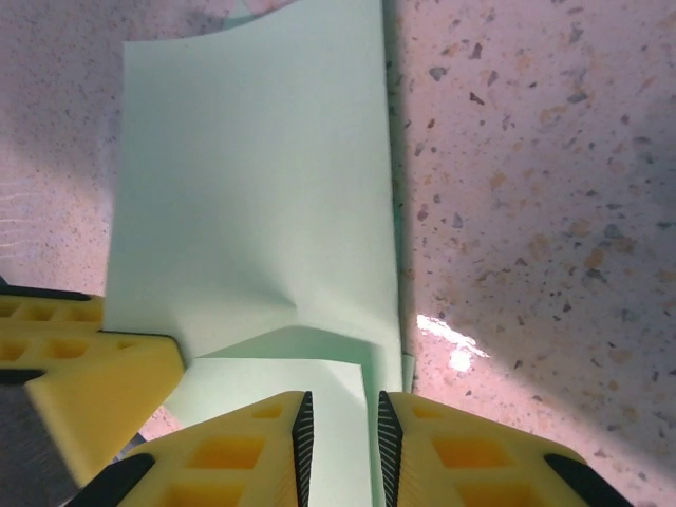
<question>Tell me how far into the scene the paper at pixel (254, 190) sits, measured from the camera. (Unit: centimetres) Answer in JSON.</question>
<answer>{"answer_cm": 13.6}</answer>
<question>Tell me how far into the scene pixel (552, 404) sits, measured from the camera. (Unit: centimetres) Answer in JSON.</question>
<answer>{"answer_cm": 9.7}</answer>
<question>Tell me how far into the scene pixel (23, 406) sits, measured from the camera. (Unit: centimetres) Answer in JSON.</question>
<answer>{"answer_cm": 9.5}</answer>
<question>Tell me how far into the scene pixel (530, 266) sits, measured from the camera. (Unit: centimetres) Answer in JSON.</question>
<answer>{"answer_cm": 9.4}</answer>
